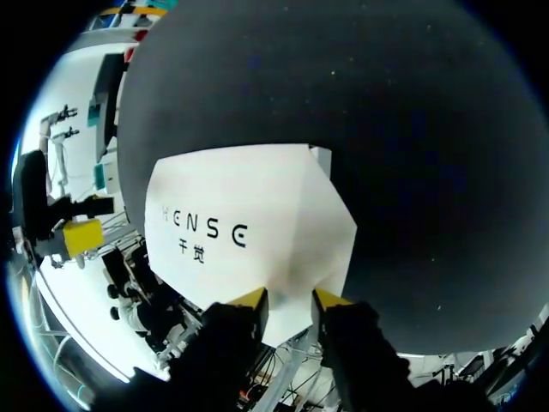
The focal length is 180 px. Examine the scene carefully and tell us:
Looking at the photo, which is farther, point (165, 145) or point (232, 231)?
point (165, 145)

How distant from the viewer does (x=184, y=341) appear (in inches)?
92.38

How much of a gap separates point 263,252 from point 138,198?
17.29 inches

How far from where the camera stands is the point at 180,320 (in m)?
2.165

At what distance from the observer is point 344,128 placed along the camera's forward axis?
117mm

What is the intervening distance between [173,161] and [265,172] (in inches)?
4.91

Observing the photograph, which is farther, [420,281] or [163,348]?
[163,348]

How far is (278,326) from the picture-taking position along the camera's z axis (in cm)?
12.9

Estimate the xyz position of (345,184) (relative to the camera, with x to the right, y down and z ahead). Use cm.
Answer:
(4.5, -2.8, 13.2)

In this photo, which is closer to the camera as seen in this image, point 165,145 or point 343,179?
point 343,179

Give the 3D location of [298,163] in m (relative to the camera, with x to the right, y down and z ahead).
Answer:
(0.007, -0.035, 0.106)

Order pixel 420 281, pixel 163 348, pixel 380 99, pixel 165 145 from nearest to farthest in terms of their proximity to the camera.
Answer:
pixel 380 99
pixel 420 281
pixel 165 145
pixel 163 348

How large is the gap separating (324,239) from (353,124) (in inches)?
3.43

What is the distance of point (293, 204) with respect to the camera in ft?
0.365

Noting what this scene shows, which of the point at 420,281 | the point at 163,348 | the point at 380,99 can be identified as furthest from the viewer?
the point at 163,348

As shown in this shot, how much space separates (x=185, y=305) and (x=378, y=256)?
3.198 metres

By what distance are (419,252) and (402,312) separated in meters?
0.073

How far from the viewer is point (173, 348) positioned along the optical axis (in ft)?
7.337

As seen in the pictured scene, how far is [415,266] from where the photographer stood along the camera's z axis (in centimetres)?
12.3

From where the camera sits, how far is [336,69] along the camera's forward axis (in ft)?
0.326

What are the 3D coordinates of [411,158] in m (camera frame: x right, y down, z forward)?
(0.089, -0.045, 0.101)

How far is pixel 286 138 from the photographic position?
140mm

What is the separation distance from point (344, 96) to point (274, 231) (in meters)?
0.113
